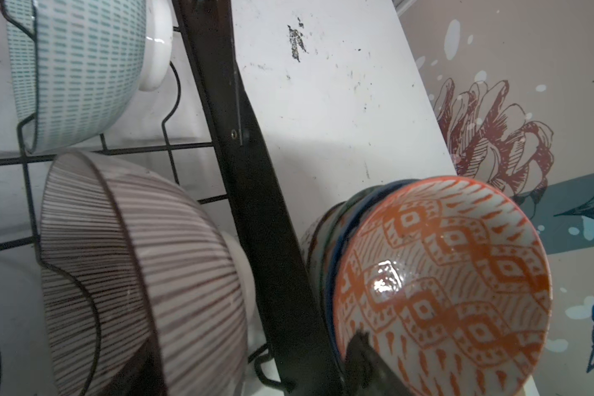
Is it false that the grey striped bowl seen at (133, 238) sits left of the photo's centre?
no
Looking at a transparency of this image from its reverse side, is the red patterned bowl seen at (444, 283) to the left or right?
left
